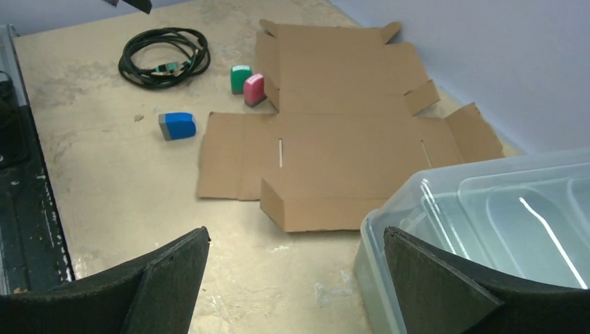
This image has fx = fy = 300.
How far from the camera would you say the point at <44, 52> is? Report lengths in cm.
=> approximately 59.8 cm
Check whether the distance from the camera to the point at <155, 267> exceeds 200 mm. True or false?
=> false
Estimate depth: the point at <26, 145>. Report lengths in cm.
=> approximately 46.2 cm
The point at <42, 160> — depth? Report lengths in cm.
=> approximately 46.2 cm
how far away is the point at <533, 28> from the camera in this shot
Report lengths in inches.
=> approximately 19.4 in
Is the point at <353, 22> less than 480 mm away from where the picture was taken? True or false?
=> false
